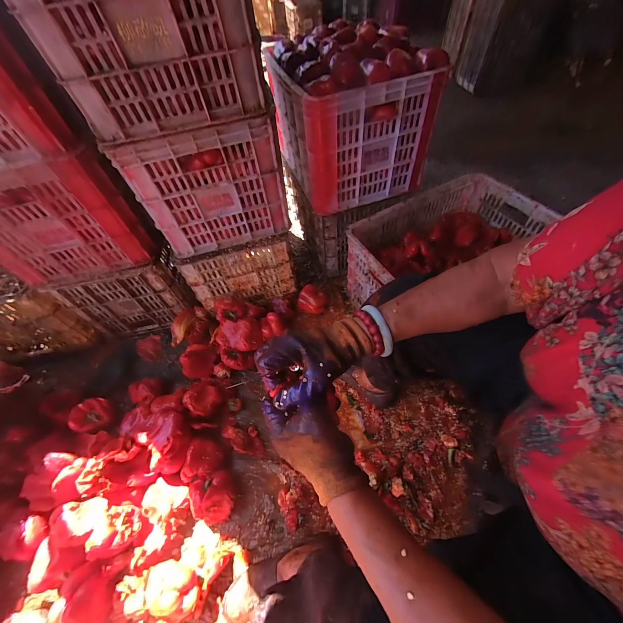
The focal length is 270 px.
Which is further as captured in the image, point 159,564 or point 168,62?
point 159,564

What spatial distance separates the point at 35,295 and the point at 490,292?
107.5 centimetres

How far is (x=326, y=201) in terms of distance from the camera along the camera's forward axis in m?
0.793

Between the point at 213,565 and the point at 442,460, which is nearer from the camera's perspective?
the point at 213,565

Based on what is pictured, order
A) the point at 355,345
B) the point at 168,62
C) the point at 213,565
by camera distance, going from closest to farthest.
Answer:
the point at 355,345, the point at 168,62, the point at 213,565

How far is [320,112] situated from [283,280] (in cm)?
48.6

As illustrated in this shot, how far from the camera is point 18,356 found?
0.886 meters

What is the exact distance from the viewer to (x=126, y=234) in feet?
2.224

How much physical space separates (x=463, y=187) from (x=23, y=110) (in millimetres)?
1088

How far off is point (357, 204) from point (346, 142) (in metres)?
0.184

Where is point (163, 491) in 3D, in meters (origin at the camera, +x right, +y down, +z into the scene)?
(-0.360, 0.437, 0.650)

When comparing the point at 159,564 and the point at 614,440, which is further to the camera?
the point at 159,564

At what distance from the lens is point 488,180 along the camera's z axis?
88.6cm

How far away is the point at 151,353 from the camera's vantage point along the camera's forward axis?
91.2cm

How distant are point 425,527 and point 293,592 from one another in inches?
13.11

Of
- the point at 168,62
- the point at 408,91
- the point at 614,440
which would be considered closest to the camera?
the point at 614,440

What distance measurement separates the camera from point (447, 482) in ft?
2.126

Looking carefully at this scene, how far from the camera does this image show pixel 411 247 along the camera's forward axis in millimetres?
764

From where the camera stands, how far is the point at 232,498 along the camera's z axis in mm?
634

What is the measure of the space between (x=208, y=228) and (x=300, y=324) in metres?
0.433

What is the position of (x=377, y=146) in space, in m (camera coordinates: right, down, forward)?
(0.172, -0.436, 0.710)

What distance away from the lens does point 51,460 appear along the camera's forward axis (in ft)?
2.147

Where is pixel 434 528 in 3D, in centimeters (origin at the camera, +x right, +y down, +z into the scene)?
(27.5, 48.6, 60.1)
